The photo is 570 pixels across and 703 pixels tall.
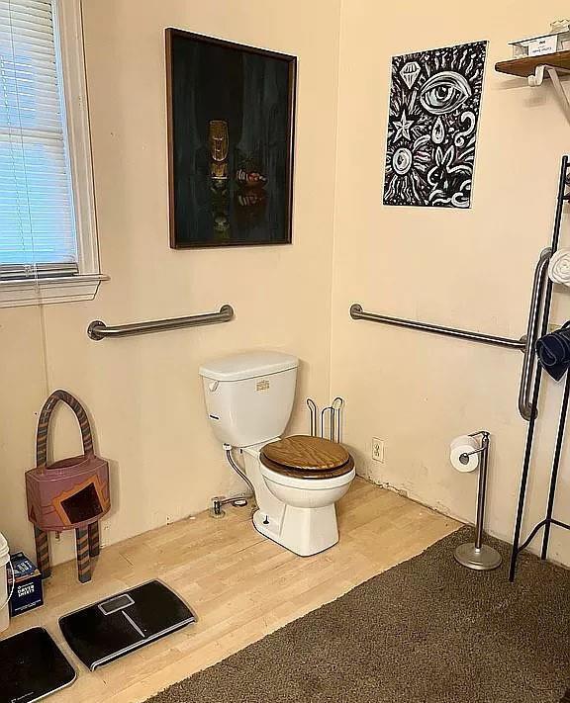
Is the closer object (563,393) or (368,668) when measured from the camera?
(368,668)

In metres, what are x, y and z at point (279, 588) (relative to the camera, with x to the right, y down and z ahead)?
(-0.02, 0.84, 2.26)

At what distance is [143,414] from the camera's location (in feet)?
8.18

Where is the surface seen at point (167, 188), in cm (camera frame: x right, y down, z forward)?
(-44, -61, 238)

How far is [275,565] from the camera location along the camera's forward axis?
2.41 m

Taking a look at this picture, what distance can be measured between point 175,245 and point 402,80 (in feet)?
3.78

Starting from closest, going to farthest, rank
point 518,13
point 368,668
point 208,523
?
point 368,668
point 518,13
point 208,523

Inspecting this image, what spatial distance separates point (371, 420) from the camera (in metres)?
3.02

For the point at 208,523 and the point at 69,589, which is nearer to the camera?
the point at 69,589

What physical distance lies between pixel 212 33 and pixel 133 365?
128 cm

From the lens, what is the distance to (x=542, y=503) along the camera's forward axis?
2453 millimetres

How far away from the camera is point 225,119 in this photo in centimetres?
248

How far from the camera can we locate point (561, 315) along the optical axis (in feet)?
7.50

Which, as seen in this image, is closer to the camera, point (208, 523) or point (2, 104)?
point (2, 104)

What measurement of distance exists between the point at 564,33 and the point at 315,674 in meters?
2.03

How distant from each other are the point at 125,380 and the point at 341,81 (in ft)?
5.35

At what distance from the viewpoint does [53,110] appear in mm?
2051

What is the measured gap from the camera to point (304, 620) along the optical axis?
2.08m

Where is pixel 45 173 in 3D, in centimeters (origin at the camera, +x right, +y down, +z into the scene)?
(-78, -58, 207)

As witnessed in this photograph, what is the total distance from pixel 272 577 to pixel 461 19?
2.18m

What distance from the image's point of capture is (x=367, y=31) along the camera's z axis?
2.71m

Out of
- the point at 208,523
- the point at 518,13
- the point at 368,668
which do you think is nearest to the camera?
the point at 368,668

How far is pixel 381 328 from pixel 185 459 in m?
1.04
